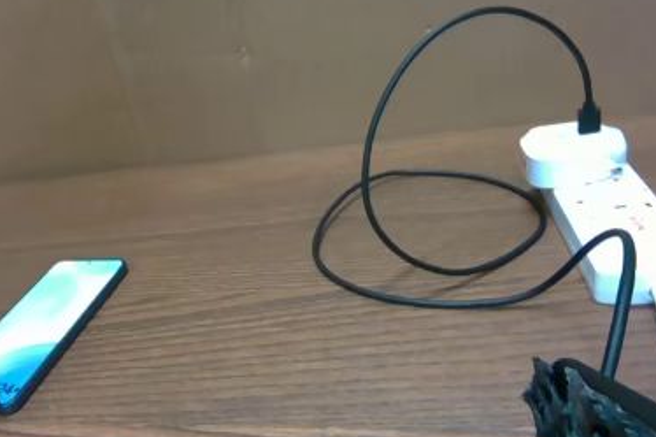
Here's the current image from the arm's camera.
Input: How far are the tips of the gripper jaws from the phone?
Options: 37.0 cm | 165.0 cm | 78.1 cm
Output: 37.0 cm
